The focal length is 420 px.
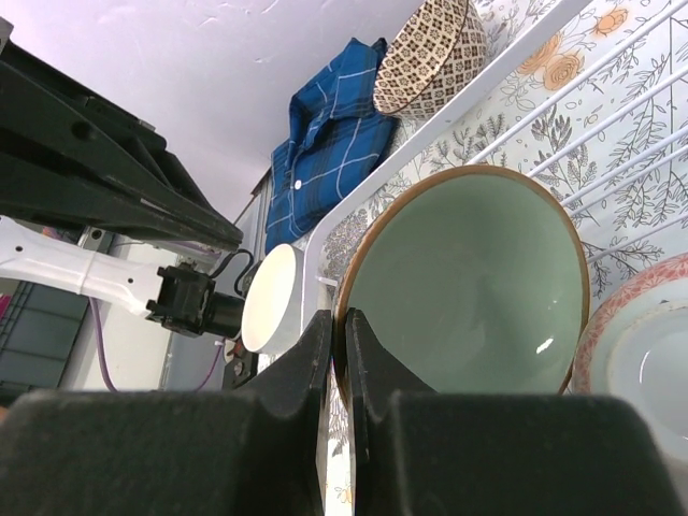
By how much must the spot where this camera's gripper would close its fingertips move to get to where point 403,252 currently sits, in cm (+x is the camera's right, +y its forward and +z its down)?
(2.4, 1.2, -2.3)

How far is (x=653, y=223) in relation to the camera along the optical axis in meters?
0.22

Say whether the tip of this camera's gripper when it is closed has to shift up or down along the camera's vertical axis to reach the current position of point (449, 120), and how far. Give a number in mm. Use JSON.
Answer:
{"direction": "up", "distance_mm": 89}

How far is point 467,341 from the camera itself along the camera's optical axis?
186mm

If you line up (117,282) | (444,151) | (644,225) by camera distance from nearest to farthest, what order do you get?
(644,225), (444,151), (117,282)

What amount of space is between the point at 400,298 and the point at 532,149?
19.9 centimetres

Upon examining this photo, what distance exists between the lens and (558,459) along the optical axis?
0.03 m

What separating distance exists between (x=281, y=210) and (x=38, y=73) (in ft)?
1.41

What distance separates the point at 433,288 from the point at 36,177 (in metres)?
0.17

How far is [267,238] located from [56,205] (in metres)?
0.48

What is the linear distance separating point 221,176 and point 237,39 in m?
0.28

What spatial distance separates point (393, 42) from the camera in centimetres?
40.8

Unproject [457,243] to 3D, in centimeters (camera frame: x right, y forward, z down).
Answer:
(4.7, 17.4, -0.8)

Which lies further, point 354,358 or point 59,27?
point 59,27

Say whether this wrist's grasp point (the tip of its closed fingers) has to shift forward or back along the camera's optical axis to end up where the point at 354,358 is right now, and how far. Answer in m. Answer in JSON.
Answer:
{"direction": "back", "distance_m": 0.052}

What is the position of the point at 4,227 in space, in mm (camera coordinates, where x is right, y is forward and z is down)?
(-377, 463, -39)

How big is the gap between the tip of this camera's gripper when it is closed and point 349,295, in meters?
0.01

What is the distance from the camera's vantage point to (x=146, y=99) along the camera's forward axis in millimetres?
677

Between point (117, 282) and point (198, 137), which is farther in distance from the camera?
point (198, 137)

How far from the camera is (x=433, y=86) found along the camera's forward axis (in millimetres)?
329

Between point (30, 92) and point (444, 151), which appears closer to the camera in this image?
point (30, 92)

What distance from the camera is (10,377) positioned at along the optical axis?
186.0 centimetres

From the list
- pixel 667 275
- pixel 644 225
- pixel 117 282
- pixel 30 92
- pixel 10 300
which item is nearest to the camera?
pixel 667 275

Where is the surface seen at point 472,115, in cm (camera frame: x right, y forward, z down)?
(11.2, 36.8, -12.9)

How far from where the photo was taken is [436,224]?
0.17 m

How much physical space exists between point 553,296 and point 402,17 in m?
0.53

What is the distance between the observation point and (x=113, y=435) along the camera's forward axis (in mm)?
32
